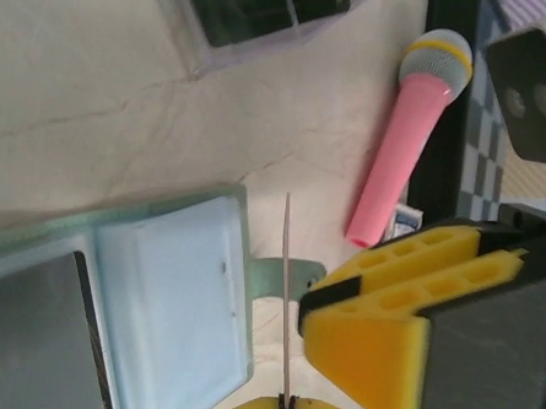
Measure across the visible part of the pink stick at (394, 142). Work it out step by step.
Actual span ~ 16.9 cm
Endpoints: (344, 232), (457, 32)
Span in pixels = sqrt((457 - 344)**2 + (232 - 32)**2) = 230 px
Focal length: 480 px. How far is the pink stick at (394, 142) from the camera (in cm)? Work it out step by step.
Depth = focal length * actual span / span in pixels = 480 * 16.9 / 230 = 35.3 cm
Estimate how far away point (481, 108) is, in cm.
43.3
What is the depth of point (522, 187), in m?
0.637
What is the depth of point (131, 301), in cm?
17.8
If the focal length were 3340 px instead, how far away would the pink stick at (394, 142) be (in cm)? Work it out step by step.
Depth = focal length * actual span / span in pixels = 3340 * 16.9 / 230 = 245.4 cm
